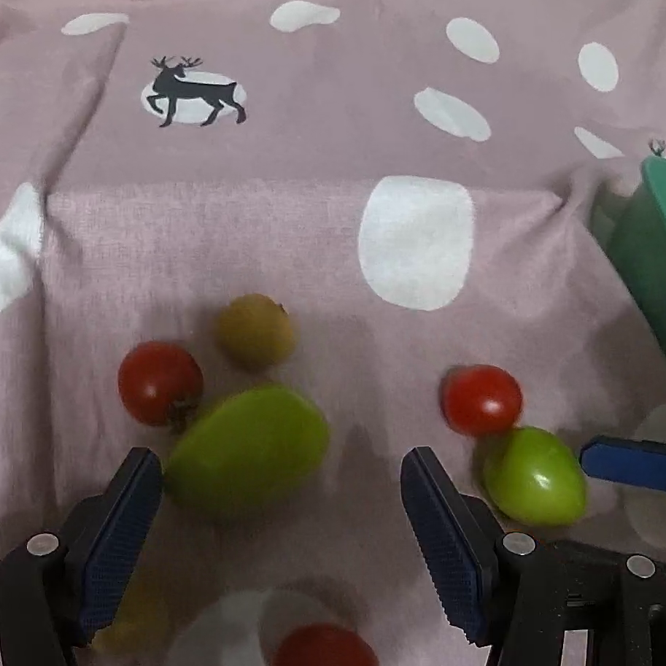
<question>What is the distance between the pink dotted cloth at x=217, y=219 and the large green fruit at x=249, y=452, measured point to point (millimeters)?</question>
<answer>96 mm.</answer>
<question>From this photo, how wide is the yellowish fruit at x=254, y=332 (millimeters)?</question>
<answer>26 mm.</answer>
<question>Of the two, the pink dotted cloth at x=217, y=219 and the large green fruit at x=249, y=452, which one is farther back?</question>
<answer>The pink dotted cloth.</answer>
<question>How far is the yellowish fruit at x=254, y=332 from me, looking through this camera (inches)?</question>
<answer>6.0 in.</answer>
